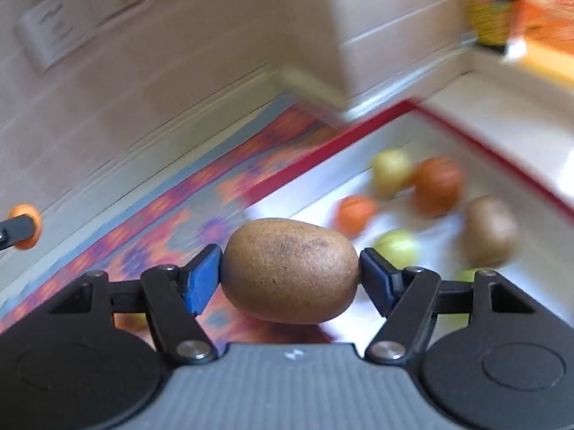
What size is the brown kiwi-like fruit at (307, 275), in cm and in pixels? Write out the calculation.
Actual size ~ 5.4 cm
Endpoints: (222, 258), (357, 285)
Size in pixels = sqrt((357 - 222)**2 + (285 - 258)**2) = 138 px
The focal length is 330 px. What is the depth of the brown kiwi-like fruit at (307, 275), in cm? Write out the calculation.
Distance from the camera = focal length * actual size / size in pixels = 330 * 5.4 / 138 = 12.9 cm
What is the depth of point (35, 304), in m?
0.367
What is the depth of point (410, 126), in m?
0.382
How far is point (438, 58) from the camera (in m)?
0.444
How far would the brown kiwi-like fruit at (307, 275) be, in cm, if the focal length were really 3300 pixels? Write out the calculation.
Distance from the camera = focal length * actual size / size in pixels = 3300 * 5.4 / 138 = 129.1 cm
